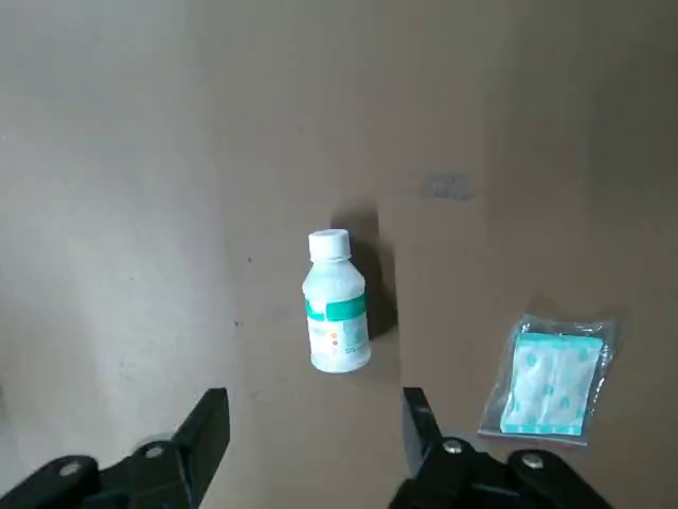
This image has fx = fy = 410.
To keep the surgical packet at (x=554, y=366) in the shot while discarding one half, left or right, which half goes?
Left.
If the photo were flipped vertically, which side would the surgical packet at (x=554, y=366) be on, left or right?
Right.
